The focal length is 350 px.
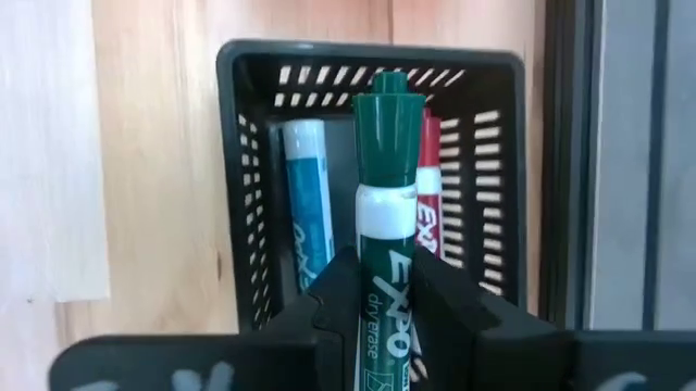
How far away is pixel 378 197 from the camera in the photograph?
0.090 m

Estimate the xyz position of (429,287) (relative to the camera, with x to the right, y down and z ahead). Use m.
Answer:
(0.019, 0.021, 0.082)

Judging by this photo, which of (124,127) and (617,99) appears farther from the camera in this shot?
(617,99)

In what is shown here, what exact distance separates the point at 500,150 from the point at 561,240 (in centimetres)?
9.1

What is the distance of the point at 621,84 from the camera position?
227 mm

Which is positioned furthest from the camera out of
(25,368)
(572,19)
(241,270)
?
(572,19)

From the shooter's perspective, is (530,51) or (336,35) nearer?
(336,35)

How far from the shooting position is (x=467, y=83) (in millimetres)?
145

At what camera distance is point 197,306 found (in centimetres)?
16.1

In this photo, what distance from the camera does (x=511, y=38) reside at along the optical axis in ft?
0.653

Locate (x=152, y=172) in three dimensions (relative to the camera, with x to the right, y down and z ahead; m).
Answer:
(-0.085, -0.011, 0.152)

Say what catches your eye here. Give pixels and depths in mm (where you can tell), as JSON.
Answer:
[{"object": "black mesh basket", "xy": [251, 163]}, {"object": "red marker", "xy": [432, 185], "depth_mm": 168}, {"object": "green marker", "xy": [383, 196], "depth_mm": 89}, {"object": "blue marker", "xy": [307, 206], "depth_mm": 152}]

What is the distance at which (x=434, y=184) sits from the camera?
16.8cm

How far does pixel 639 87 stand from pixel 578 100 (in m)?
0.077

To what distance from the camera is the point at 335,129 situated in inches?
6.61

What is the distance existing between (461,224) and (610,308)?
0.502 ft

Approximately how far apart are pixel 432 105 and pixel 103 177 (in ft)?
0.483

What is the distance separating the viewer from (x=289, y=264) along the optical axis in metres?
0.168
